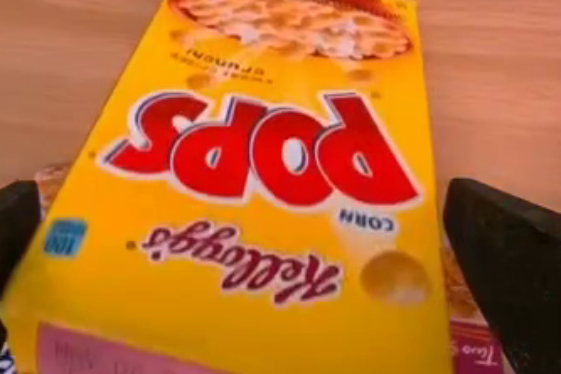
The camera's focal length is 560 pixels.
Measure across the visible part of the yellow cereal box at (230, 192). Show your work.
Actual span ~ 7.0 cm
Edges: (59, 192), (433, 192)
Apparent span = 433 - 59 = 374 px
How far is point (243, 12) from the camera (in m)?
0.15
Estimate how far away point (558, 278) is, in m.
0.08
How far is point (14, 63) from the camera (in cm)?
22.1
